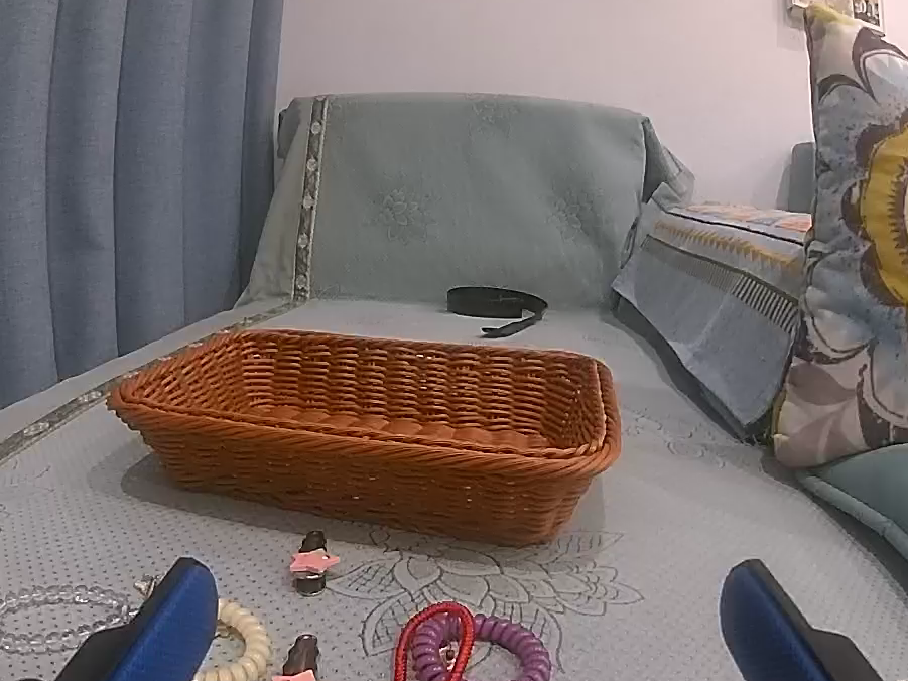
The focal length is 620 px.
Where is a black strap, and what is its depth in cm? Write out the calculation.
Pixel: (473, 301)
Opposite edges: (449, 310), (542, 315)
Size in the image = √((542 - 449)² + (315 - 310)²) = 93 px
Physical size ≈ 17.2 cm
Depth = focal length · physical size / size in the image = 620 · 17.2 / 93 = 114.7 cm
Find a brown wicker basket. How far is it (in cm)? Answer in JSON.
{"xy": [523, 456], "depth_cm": 28.3}
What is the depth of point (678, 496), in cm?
39.9
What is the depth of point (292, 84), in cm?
132.8
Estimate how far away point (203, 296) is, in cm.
114.0
